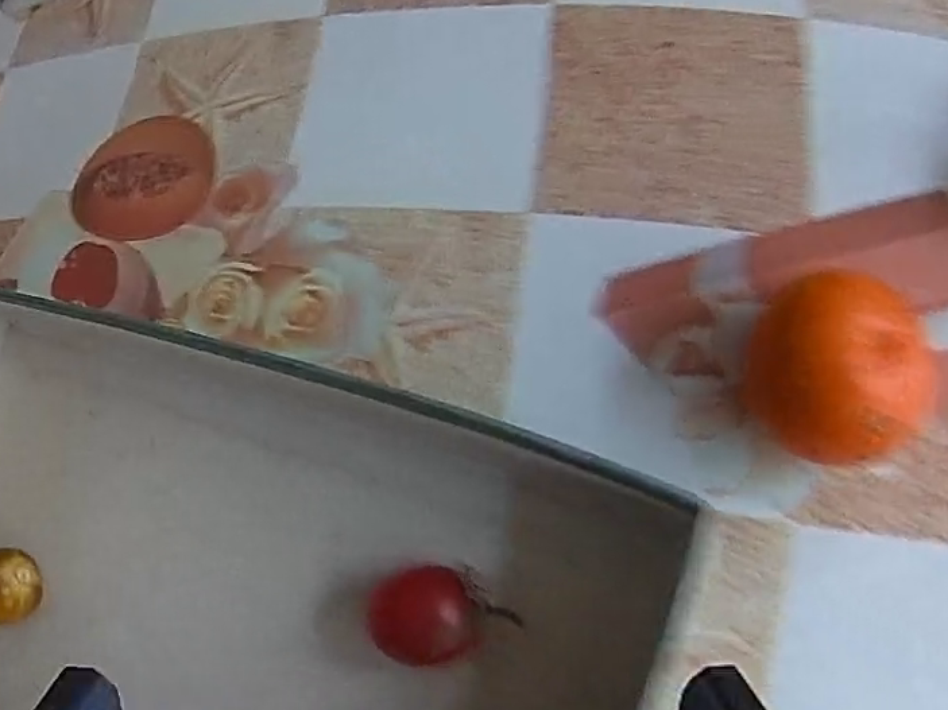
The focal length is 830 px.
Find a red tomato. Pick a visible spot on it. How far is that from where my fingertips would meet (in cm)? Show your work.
Where the fingertips would meet: at (404, 689), depth ≈ 12.9 cm
Red tomato: at (425, 615), depth ≈ 16.3 cm
Ahead = object depth − fingertip depth = 16.3 − 12.9 = 3.4 cm
Right of the fingertips ≈ 0.5 cm
Down from the fingertips ≈ -0.6 cm
Distance = √(ahead² + right² + down²) = √(3.4² + 0.5² + (-0.6)²) = 3.5 cm
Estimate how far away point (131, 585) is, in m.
0.206
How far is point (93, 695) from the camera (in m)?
0.104
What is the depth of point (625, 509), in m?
0.167
